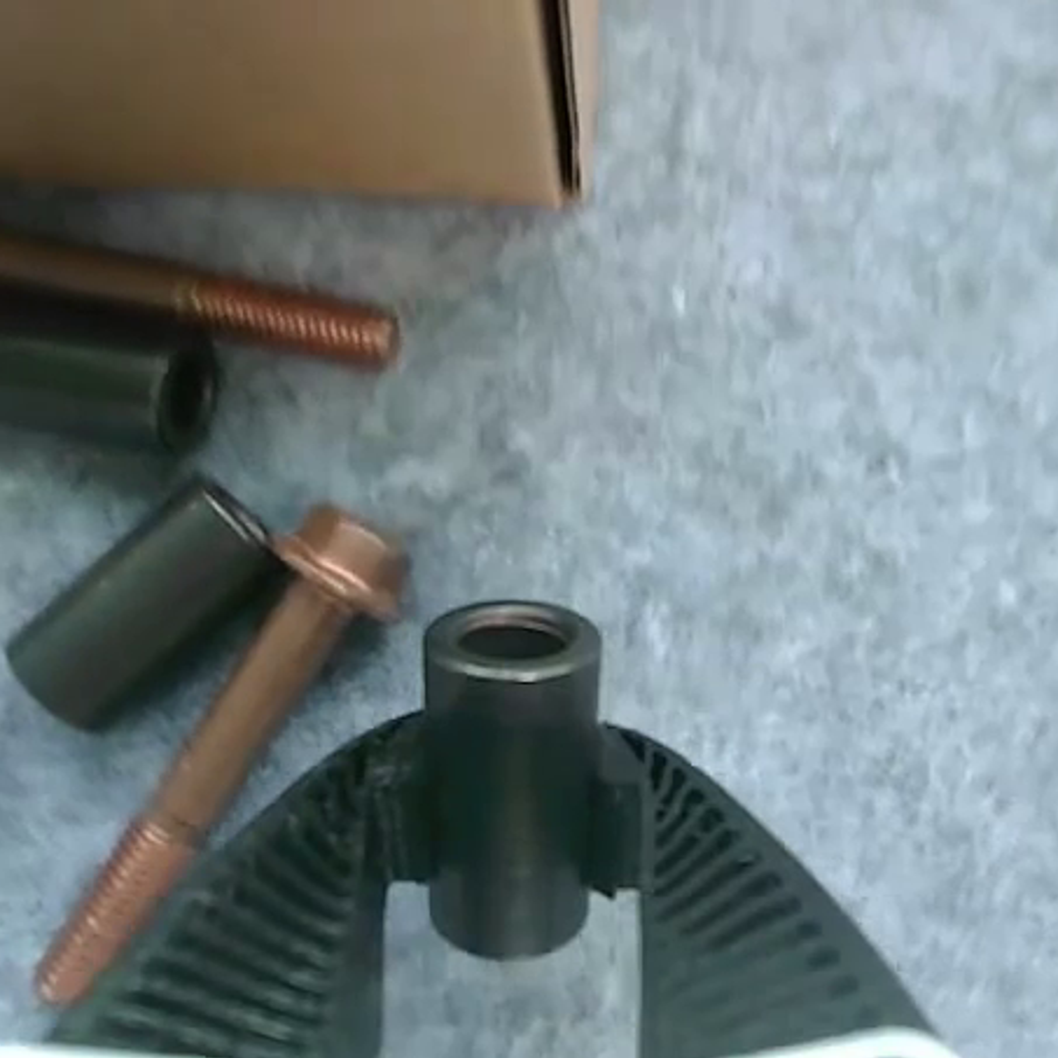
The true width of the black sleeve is 1.7 cm.
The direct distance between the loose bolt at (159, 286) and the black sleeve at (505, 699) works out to 8.9 cm.
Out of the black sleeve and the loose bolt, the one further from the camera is the loose bolt.
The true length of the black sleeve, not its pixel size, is 3.8 cm.
